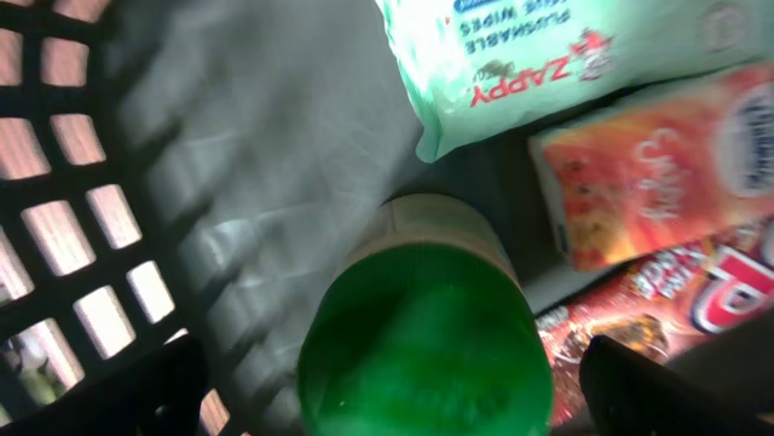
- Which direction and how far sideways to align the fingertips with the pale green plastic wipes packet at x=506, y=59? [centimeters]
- The sideways correction needed to align the end effector with the pale green plastic wipes packet at x=506, y=59 is 3.8 centimeters to the right.
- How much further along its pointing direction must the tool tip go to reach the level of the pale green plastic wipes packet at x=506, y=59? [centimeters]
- Looking down the gripper's axis, the fingertips are behind the pale green plastic wipes packet at x=506, y=59 by 6.5 centimeters.
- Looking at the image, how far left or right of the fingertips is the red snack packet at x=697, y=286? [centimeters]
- The TCP must translate sideways to align with the red snack packet at x=697, y=286, by 12.1 centimeters to the right.
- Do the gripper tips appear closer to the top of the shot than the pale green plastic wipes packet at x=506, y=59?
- No.
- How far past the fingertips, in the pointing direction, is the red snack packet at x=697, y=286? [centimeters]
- The approach-axis offset between the TCP and the red snack packet at x=697, y=286 is 5.4 centimeters.
